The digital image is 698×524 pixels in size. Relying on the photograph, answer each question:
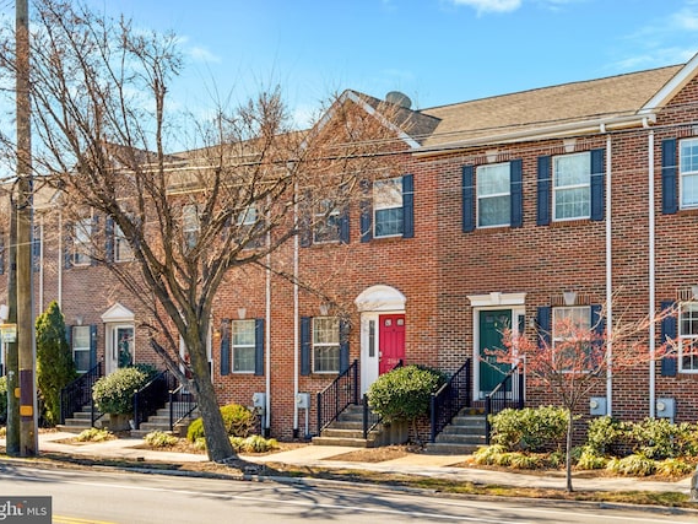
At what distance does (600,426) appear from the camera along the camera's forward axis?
20.8 meters

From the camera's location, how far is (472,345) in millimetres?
23864

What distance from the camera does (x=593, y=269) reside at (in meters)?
22.1

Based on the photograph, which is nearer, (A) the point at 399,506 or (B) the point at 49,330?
(A) the point at 399,506

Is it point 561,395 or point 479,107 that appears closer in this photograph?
point 561,395

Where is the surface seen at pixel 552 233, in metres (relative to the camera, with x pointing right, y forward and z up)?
(4.37, 22.72, 0.61)

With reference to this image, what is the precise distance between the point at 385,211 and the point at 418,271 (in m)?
1.79

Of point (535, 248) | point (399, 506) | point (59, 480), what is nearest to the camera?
point (399, 506)

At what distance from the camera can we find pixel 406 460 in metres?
21.9

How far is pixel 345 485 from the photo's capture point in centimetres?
1841

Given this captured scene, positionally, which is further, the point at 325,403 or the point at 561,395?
the point at 325,403

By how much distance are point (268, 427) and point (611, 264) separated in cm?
1013

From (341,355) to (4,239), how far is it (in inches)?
513

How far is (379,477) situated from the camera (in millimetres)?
19011

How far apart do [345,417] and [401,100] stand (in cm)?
898

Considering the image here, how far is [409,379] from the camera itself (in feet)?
77.1

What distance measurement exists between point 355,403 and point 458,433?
355cm

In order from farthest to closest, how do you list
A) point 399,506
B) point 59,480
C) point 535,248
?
point 535,248, point 59,480, point 399,506

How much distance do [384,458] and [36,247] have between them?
1663 cm

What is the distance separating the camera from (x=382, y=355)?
2573 cm

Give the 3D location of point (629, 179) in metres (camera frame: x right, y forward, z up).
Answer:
(5.77, 21.73, 1.69)

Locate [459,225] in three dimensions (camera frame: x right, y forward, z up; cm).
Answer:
(252, 2416, 84)

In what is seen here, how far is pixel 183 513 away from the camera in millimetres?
14187
